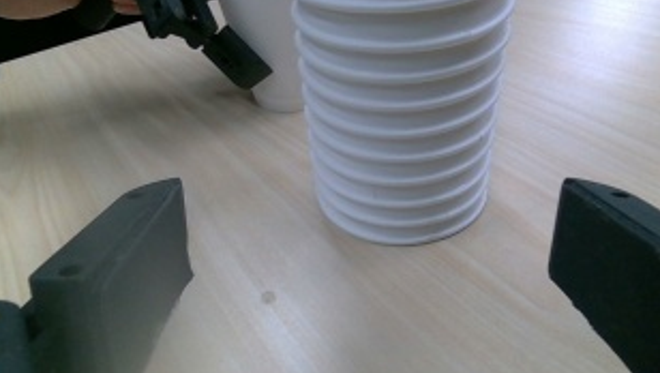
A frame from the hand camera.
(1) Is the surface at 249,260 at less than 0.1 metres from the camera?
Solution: no
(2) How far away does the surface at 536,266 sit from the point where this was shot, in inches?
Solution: 7.7 inches
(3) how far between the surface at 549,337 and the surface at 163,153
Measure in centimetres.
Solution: 23.4 centimetres
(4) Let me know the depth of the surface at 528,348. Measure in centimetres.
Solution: 16.9 centimetres
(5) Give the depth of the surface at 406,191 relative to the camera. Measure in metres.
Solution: 0.193 metres
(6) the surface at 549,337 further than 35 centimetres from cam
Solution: no
